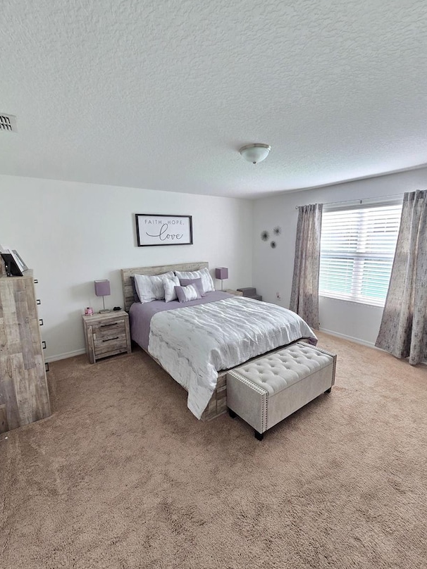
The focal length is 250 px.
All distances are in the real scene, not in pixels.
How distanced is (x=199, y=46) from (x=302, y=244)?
3.63 m

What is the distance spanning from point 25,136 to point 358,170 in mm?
3359

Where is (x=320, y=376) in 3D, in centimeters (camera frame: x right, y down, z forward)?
(101, 87, 235)

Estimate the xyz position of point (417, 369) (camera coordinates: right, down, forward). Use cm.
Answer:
(245, 102, 300)

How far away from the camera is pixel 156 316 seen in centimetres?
309

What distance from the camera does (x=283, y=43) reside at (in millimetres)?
1034

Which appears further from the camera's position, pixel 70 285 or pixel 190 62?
pixel 70 285

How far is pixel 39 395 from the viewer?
7.24 ft

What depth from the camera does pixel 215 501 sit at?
5.01ft

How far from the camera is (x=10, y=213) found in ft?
9.69

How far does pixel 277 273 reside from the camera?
4.95 meters

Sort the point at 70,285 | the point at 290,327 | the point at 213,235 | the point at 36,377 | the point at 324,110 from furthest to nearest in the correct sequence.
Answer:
1. the point at 213,235
2. the point at 70,285
3. the point at 290,327
4. the point at 36,377
5. the point at 324,110

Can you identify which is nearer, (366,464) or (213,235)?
(366,464)

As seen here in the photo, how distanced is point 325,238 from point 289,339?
2.12 meters

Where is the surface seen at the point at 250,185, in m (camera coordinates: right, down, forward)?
(0.55, -1.47, 3.72)

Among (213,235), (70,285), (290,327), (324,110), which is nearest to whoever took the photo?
(324,110)

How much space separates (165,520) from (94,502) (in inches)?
18.6

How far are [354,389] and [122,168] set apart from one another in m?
3.46

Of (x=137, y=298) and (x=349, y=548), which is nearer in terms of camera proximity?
(x=349, y=548)

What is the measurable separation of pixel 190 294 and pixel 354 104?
281 centimetres

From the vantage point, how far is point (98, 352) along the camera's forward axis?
3.29m

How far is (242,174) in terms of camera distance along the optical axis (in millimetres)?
3090

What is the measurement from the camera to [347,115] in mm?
1664
